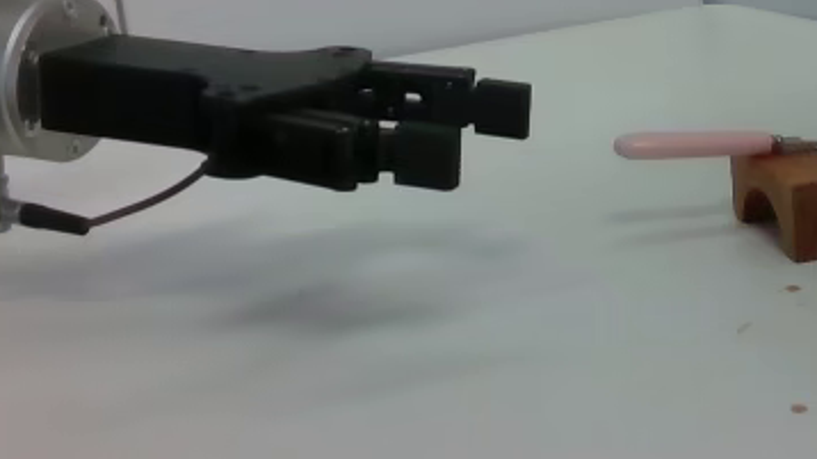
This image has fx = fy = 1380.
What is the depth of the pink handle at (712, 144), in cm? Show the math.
Real size ≈ 6.0 cm
Endpoints: (614, 147), (774, 143)
Apparent size = √((774 − 614)² + (147 − 143)²) = 160 px
Depth = focal length × real size ÷ apparent size = 1380 × 6.0 ÷ 160 = 51.8 cm
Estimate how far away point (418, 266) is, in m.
0.52
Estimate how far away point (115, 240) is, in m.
0.58
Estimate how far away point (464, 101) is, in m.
0.49
